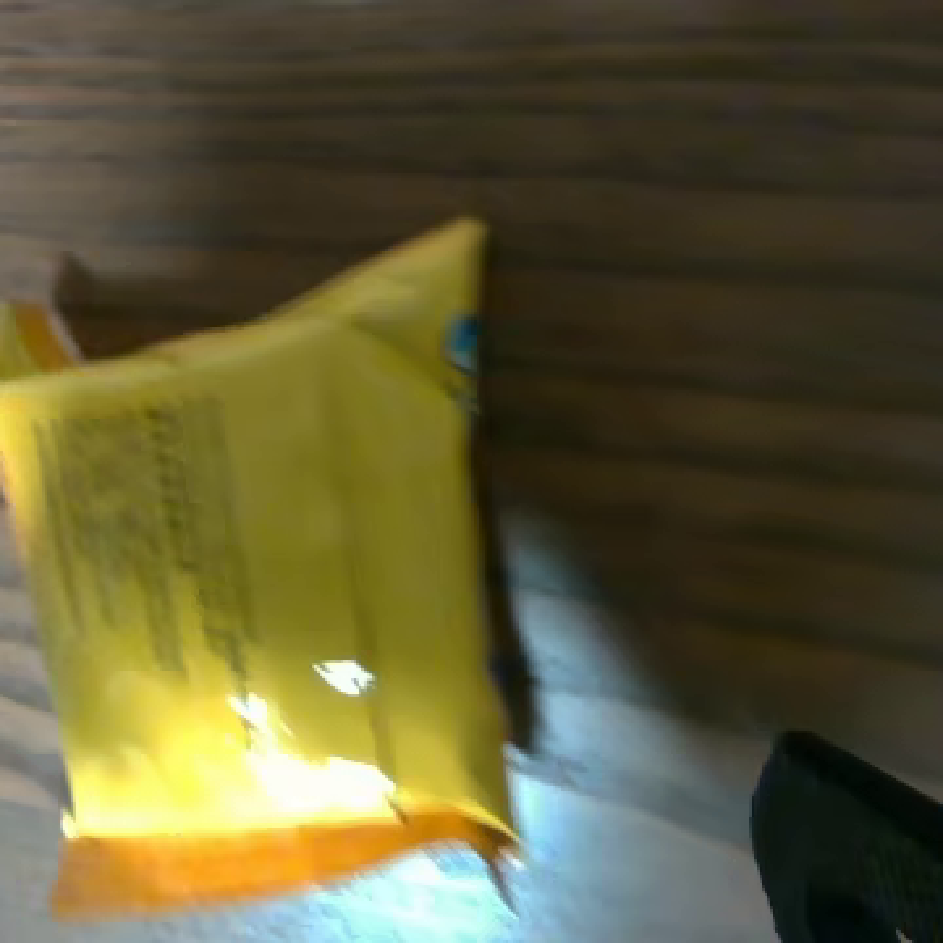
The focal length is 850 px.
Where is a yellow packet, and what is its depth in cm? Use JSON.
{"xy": [231, 462], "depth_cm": 9.0}
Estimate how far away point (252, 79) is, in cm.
10.5
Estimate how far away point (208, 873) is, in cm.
10.7
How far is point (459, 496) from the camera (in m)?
0.092
